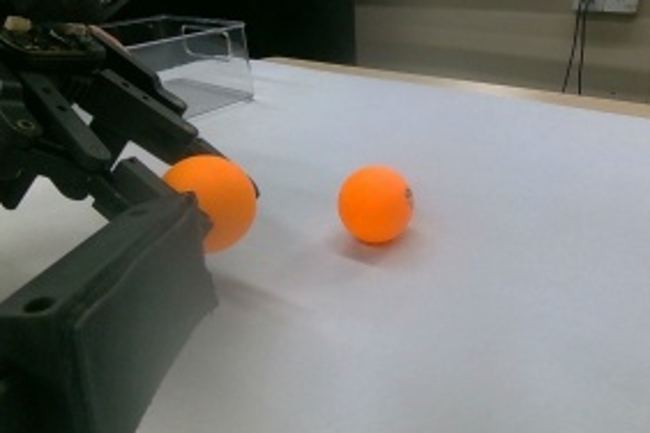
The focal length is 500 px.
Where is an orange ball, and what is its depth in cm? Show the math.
Position in the image: (208, 176)
Edges: (194, 158), (242, 237)
Apparent size = sqrt((242 - 194)^2 + (237 - 158)^2) = 92 px
Real size ≈ 3.7 cm
Distance from the camera = focal length * real size / apparent size = 500 * 3.7 / 92 = 20.1 cm
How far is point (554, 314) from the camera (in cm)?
21.1
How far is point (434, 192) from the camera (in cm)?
31.6
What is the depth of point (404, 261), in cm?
25.0
